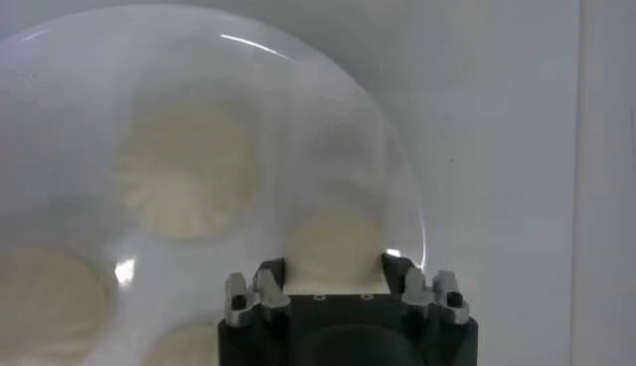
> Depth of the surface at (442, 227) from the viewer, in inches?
about 10.6 in
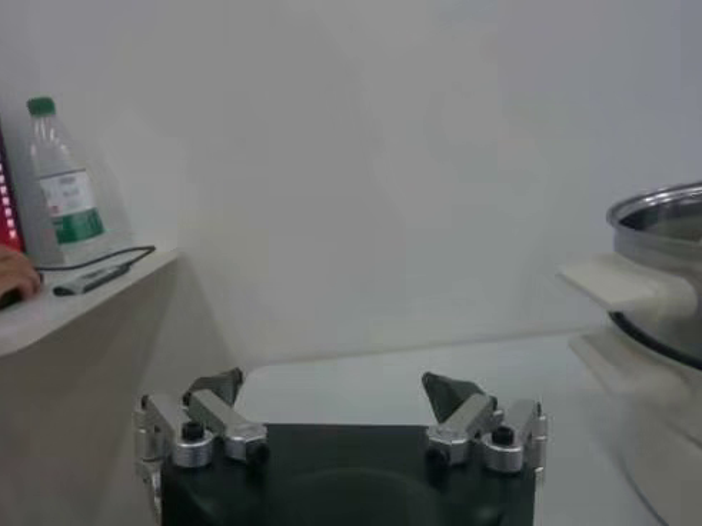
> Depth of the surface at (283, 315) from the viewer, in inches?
about 28.2 in
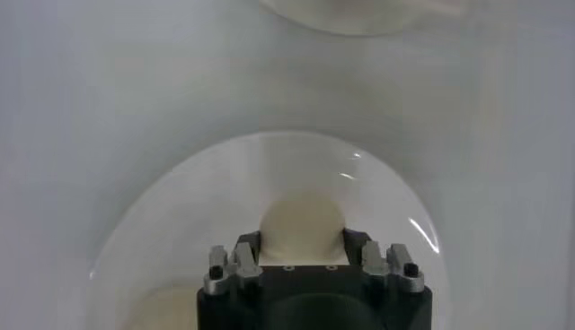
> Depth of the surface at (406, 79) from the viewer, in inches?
about 11.6 in
